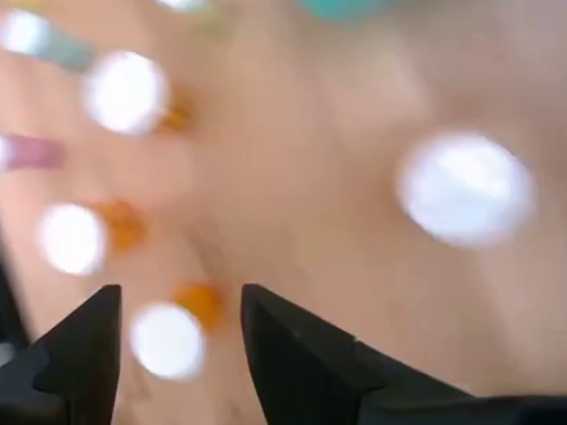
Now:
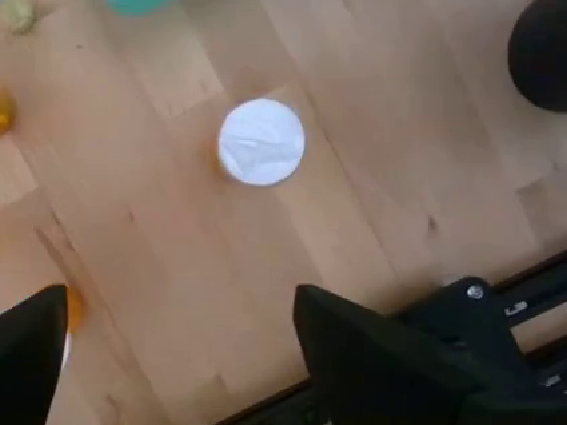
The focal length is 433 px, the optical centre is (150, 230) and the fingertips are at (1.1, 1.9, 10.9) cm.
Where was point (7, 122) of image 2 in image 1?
[183, 121]
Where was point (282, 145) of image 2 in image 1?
[481, 192]
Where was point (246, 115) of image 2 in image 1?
[441, 151]
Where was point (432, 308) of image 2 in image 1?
out of view
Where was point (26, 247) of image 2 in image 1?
[174, 244]
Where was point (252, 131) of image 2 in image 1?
[445, 170]
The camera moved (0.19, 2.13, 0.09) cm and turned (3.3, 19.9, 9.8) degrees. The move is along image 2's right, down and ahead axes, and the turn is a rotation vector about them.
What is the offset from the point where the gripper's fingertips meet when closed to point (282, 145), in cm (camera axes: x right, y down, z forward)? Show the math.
Match in image 1: (481, 192)
Lens distortion: small
Corrected for the turn = (481, 192) rotated by (-3.3, -19.9, -9.8) degrees = (279, 187)
Shift in y = 187 − 145 = 42 px
Pixels from centre = 187 − 230 = -43 px
Depth = (focal length × move down − pixels from centre × move ahead) ÷ shift = (433 × 2.13 − (-43) × 0.09) ÷ 42 = (922.29 − (-3.87)) ÷ 42 = 926.16 ÷ 42 = 22.1 cm
Right of the camera = (x − centre x) × depth ÷ focal length = (282 − 150) × 22.1 ÷ 433 = 6.7 cm
Down from the camera = (y − centre y) × depth ÷ focal length = (145 − 230) × 22.1 ÷ 433 = -4.3 cm
Offset = (right, down, depth) − fingertips = (6.7, -4.3, 22.1) − (1.1, 1.9, 10.9) = (5.6, -6.2, 11.2) cm
Between the fingers? no
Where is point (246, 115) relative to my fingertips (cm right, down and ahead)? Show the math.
Match in image 1: (441, 151)
Lens distortion: small
Corrected for the turn = (441, 151) rotated by (-3.3, -19.9, -9.8) degrees = (245, 156)
Shift in y = 156 − 115 = 41 px
Pixels from centre = 156 − 230 = -74 px
Depth = (focal length × move down − pixels from centre × move ahead) ÷ shift = (433 × 2.13 − (-74) × 0.09) ÷ 41 = (922.29 − (-6.66)) ÷ 41 = 928.95 ÷ 41 = 22.7 cm
Right of the camera = (x − centre x) × depth ÷ focal length = (246 − 150) × 22.7 ÷ 433 = 5.0 cm
Down from the camera = (y − centre y) × depth ÷ focal length = (115 − 230) × 22.7 ÷ 433 = -6.0 cm
Offset = (right, down, depth) − fingertips = (5.0, -6.0, 22.7) − (1.1, 1.9, 10.9) = (3.9, -7.9, 11.8) cm
Between the fingers? no
